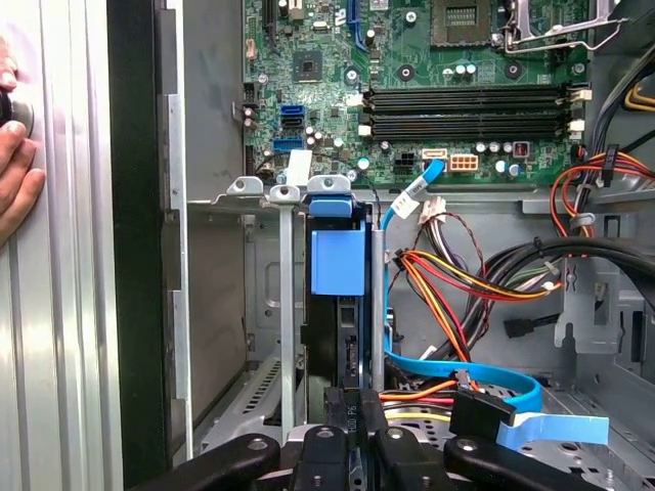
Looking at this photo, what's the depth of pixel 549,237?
Roughly 11.8 inches
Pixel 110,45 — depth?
Roughly 5.9 inches
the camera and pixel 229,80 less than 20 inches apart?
Yes
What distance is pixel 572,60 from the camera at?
Roughly 11.0 inches
